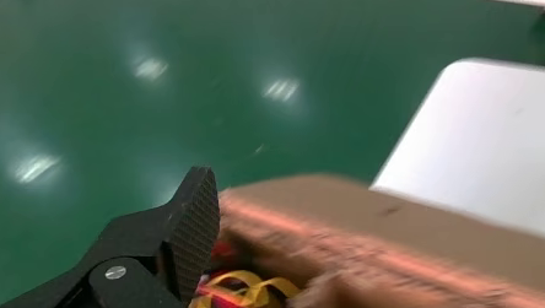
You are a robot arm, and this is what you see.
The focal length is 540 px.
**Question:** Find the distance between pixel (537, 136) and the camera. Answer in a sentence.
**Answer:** The camera is 76.4 centimeters from pixel (537, 136).

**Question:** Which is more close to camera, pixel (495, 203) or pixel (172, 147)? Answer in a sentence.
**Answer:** Pixel (495, 203) is closest.

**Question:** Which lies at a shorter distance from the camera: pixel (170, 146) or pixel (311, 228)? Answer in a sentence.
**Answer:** Pixel (311, 228) is closest.

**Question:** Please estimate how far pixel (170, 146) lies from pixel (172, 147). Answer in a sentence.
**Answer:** My estimate is 1.7 centimeters.

